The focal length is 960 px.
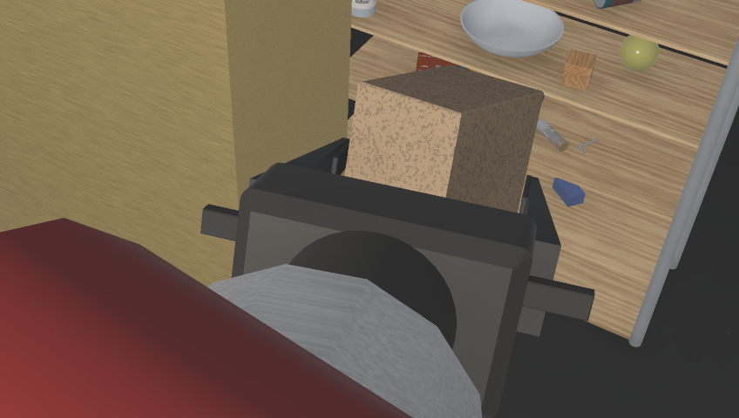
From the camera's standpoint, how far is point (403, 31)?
1481 mm

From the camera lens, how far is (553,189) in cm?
164.1

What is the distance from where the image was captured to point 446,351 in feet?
0.636

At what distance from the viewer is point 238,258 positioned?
0.272 m

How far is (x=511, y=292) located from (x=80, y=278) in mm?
140

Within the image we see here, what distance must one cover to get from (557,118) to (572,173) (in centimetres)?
13.6

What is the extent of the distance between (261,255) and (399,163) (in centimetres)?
12.4

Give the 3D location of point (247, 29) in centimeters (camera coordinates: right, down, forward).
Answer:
(-14.6, -21.4, 113.8)

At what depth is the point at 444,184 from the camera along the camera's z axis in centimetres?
37.0

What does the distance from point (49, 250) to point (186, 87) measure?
1071 mm

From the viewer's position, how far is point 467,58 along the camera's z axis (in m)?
1.434

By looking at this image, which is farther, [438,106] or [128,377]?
[438,106]

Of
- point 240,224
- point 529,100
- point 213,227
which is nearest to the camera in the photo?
point 240,224

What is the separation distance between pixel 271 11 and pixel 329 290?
1026 millimetres

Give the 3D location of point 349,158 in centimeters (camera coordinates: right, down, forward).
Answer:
(-0.8, -2.1, 39.3)

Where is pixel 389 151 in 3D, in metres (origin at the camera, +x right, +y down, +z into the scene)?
(0.008, -0.023, 0.381)

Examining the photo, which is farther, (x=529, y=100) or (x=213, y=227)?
(x=529, y=100)

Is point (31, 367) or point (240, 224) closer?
point (31, 367)

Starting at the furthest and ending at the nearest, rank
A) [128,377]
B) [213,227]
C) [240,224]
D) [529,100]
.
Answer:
[529,100] > [213,227] > [240,224] > [128,377]

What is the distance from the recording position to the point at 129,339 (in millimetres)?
133

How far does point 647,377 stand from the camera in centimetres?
153.4

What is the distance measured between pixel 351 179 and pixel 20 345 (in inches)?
6.51

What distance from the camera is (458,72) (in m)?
0.426
